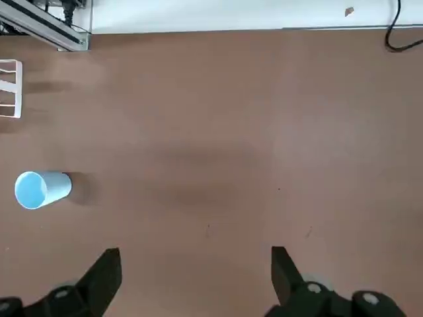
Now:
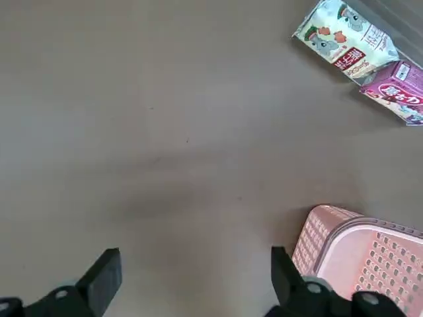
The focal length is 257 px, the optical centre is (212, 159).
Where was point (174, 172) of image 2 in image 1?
hidden
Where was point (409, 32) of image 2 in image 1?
out of view
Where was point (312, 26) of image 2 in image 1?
out of view
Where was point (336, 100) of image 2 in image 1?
out of view
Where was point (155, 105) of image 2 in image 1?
[281, 187]
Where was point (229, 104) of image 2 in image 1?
[368, 206]
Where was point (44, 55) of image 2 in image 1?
[175, 112]
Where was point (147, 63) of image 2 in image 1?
[283, 141]
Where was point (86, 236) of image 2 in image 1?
[167, 305]
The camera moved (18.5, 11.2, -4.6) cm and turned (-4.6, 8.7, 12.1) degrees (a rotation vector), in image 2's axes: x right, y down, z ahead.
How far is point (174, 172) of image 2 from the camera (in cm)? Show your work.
Match in image 1: hidden, so can't triangulate
Depth ≈ 57.8 cm
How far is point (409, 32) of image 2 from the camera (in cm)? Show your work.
Match in image 1: out of view, so can't triangulate
Depth ≈ 43.7 cm
